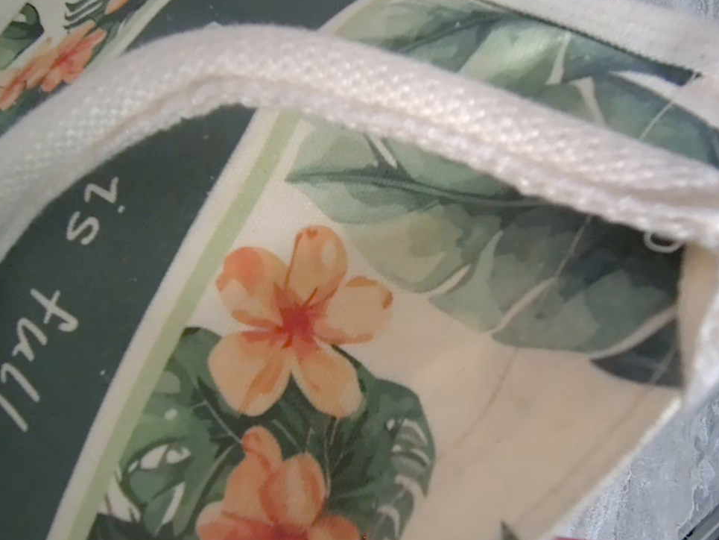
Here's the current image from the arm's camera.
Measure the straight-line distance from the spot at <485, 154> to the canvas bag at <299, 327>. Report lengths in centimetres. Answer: 5.7cm
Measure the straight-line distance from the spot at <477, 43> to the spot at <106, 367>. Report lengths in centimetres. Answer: 12.5cm
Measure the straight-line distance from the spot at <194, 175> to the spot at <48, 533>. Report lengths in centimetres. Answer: 9.1cm
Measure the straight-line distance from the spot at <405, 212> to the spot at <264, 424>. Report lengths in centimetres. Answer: 5.7cm
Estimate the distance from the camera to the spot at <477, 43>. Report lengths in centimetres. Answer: 13.0cm
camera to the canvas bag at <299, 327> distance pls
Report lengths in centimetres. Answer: 12.3cm
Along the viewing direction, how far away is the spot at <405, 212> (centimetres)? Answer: 12.2cm
